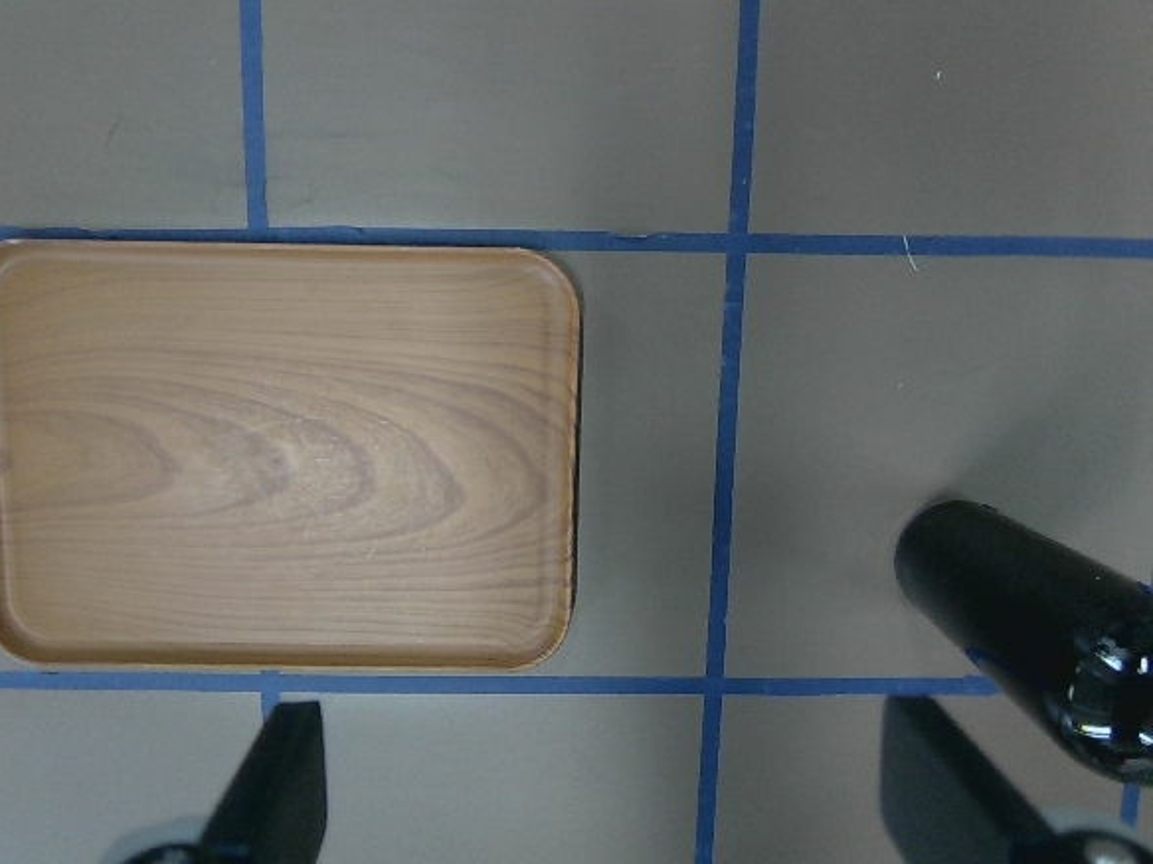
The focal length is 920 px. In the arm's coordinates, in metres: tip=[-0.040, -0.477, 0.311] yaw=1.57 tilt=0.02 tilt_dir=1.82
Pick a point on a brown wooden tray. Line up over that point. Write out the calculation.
Brown wooden tray: at (254, 453)
Where the gripper would land: (541, 436)
Gap right in the picture ≈ -0.150 m
Gap up in the picture ≈ -0.006 m
Picture right, in the arm's axes = (cos(yaw), sin(yaw)) = (cos(1.57), sin(1.57)) = (0.001, 1.000)
Picture up, in the arm's axes = (-sin(yaw), cos(yaw)) = (-1.000, 0.001)
Move = gap right · picture right + gap up · picture up = -0.150 · (0.001, 1.000) + (-0.006) · (-1.000, 0.001) = (0.006, -0.150) m
Target = tip + move = (-0.040, -0.477) + (0.006, -0.150) = (-0.034, -0.627) m
Distance to move = √(0.006² + (-0.150)²) = 0.150 m
Lined up already (within 0.02 m)? 0.150 ≥ 0.02, so no
